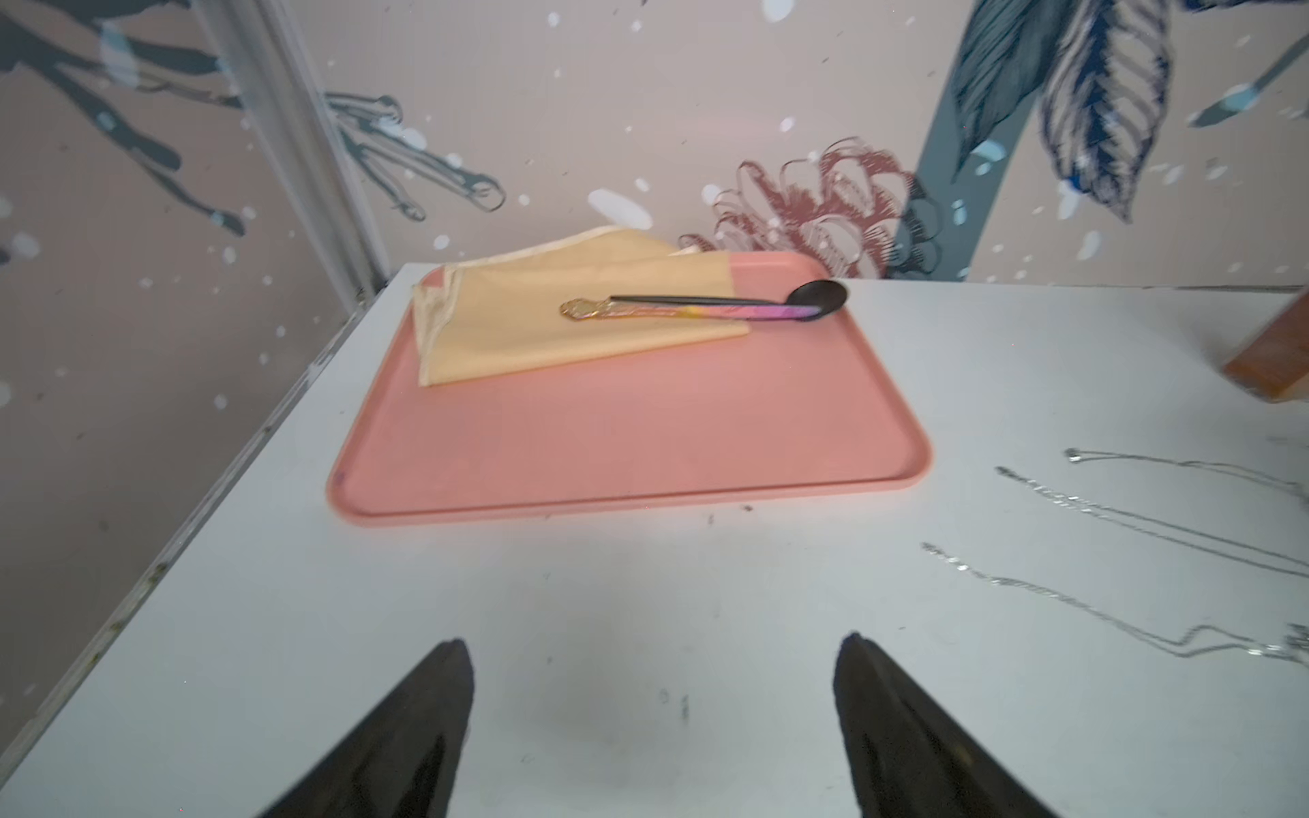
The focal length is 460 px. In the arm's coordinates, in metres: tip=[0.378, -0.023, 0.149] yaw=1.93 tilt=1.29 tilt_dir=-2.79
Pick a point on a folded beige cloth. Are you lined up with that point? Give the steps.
Folded beige cloth: at (566, 339)
Going straight down, the gripper lands at: (644, 791)
Offset right in the picture ≈ -0.064 m
Offset up in the picture ≈ 0.267 m
Picture right, in the arm's axes = (cos(yaw), sin(yaw)) = (cos(1.93), sin(1.93)) = (-0.352, 0.936)
Picture up, in the arm's axes = (-sin(yaw), cos(yaw)) = (-0.936, -0.352)
Move = offset right × picture right + offset up × picture up = -0.064 × (-0.352, 0.936) + 0.267 × (-0.936, -0.352) = (-0.227, -0.154) m
Target = tip + move = (0.378, -0.023) + (-0.227, -0.154) = (0.151, -0.177) m
Distance to move = √((-0.227)² + (-0.154)²) = 0.274 m
Lined up (within 0.02 m)? 0.274 ≥ 0.02, so no
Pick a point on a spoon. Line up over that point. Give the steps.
Spoon: at (708, 308)
Going straight down, the gripper lands at: (644, 791)
Offset right in the picture ≈ 0.054 m
Offset up in the picture ≈ 0.309 m
Picture right, in the arm's axes = (cos(yaw), sin(yaw)) = (cos(1.93), sin(1.93)) = (-0.352, 0.936)
Picture up, in the arm's axes = (-sin(yaw), cos(yaw)) = (-0.936, -0.352)
Move = offset right × picture right + offset up × picture up = 0.054 × (-0.352, 0.936) + 0.309 × (-0.936, -0.352) = (-0.308, -0.058) m
Target = tip + move = (0.378, -0.023) + (-0.308, -0.058) = (0.070, -0.081) m
Distance to move = √((-0.308)² + (-0.058)²) = 0.313 m
Already lined up (within 0.02 m)? 0.313 ≥ 0.02, so no
